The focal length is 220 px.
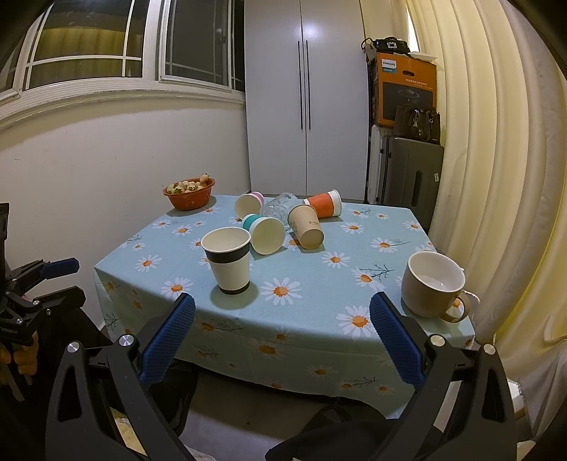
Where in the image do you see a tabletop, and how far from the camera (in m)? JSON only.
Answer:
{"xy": [319, 284], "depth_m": 0.353}

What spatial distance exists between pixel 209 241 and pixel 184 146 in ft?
3.20

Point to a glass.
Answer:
(278, 206)

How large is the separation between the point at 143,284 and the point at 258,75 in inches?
70.17

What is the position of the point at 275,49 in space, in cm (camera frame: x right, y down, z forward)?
(-4.2, -151.1, 128.7)

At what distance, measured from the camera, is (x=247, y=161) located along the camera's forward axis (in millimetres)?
1865

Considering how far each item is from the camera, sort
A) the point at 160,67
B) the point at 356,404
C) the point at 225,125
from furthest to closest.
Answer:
the point at 225,125, the point at 160,67, the point at 356,404

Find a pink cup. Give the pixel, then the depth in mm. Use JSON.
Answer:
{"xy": [249, 203], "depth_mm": 559}

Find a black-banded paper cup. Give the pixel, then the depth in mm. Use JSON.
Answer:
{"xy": [228, 260], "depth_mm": 297}

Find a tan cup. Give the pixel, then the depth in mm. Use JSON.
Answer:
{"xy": [306, 226], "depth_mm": 431}

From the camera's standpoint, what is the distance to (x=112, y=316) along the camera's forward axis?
40.2cm

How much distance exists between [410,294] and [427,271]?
0.265 ft

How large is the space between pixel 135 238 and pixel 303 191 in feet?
4.92

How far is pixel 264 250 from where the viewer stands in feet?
1.41

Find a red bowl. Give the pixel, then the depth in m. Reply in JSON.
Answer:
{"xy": [190, 193], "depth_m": 0.616}

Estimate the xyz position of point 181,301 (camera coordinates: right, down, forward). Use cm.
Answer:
(-4.9, 3.3, 9.7)

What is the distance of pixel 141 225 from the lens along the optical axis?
832 mm

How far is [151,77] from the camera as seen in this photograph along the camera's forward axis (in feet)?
2.28

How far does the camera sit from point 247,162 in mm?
1867

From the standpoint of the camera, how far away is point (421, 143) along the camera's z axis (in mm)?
965

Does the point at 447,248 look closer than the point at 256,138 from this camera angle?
Yes

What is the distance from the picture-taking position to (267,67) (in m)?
1.39

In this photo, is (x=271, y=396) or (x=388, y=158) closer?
(x=271, y=396)
